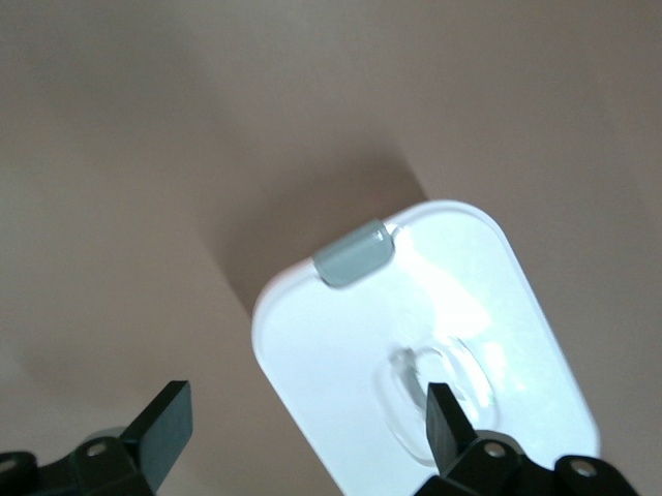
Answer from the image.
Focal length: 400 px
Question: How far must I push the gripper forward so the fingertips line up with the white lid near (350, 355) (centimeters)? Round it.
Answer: 18 cm

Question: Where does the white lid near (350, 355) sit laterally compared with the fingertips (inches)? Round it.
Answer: right by 1 in

